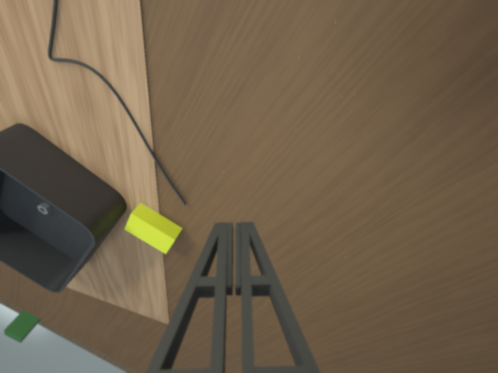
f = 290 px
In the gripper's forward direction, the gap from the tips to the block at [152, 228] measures 17.5 cm.
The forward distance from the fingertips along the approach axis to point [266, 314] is 13.2 cm.
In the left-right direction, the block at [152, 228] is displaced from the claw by 11.7 cm left.
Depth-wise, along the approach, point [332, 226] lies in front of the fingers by 13.5 cm.
